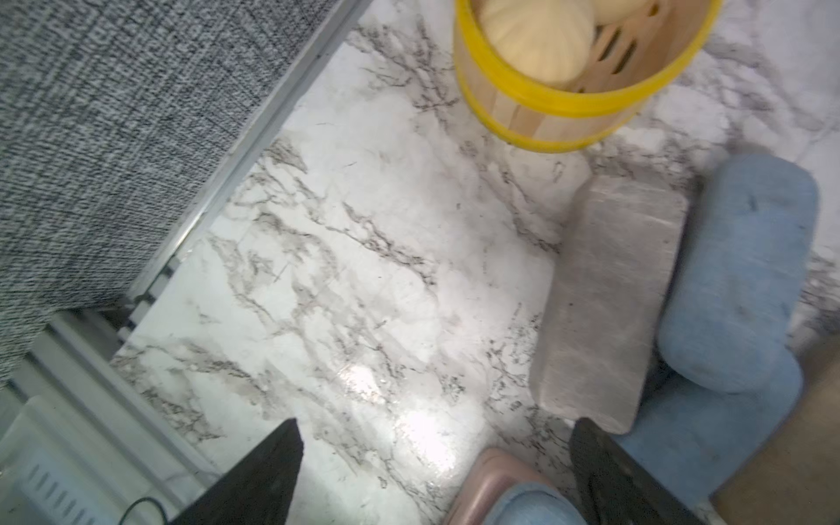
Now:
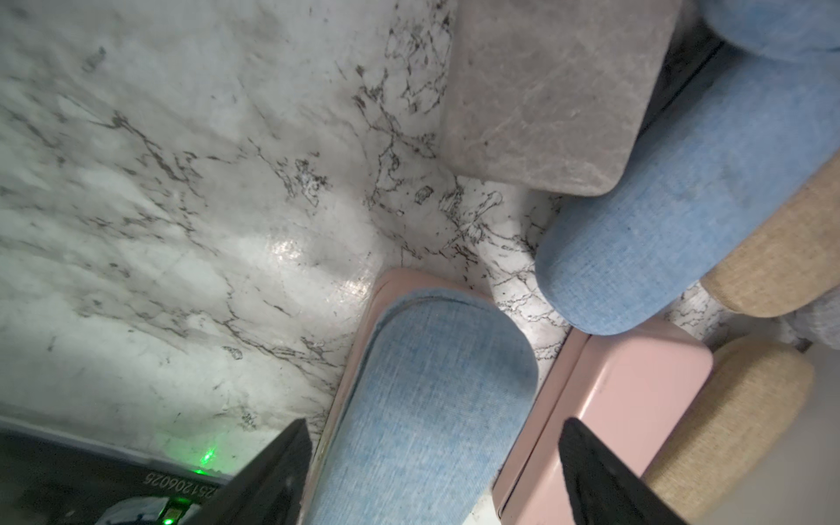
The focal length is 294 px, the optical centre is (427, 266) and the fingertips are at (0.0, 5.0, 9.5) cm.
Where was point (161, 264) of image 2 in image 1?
[366, 417]
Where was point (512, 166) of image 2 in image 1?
[569, 412]
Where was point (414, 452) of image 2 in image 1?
out of view
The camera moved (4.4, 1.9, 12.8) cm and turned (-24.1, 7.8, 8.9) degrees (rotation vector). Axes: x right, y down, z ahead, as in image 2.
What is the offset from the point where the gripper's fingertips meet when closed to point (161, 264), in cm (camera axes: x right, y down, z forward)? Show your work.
Match in image 1: (366, 417)
Lens distortion: small
Without the rotation = (366, 417) rotated by (24.1, -7.8, -8.9) degrees = (346, 294)
Shift in x = 346 − 161 = 185 px
Pixels from centre = 346 − 427 = -81 px
Depth = (focal length × move right − pixels from centre × move ahead) ÷ shift = (294 × 4.4 − (-81) × 12.8) ÷ 185 = (1293.6 − (-1036.8)) ÷ 185 = 2330.4 ÷ 185 = 12.6 cm
Right of the camera = (x − centre x) × depth ÷ focal length = (161 − 427) × 12.6 ÷ 294 = -11.4 cm
Down from the camera = (y − centre y) × depth ÷ focal length = (264 − 266) × 12.6 ÷ 294 = -0.1 cm
Offset = (right, down, depth) − fingertips = (-11.4, -0.1, 12.6) − (0.0, 5.0, 9.5) = (-11.4, -5.1, 3.1) cm
Would the fingertips close on that exact spot? no
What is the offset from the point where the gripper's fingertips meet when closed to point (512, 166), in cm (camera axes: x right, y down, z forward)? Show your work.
Match in image 1: (569, 412)
Lens distortion: small, but non-square pixels can throw off triangulation
Depth by eye ≈ 9.8 cm
Right of the camera ≈ 2.8 cm
Down from the camera ≈ -3.1 cm
Offset = (right, down, depth) − fingertips = (2.8, -3.1, 9.8) − (0.0, 5.0, 9.5) = (2.8, -8.1, 0.3) cm
Would the fingertips close on that exact spot? no
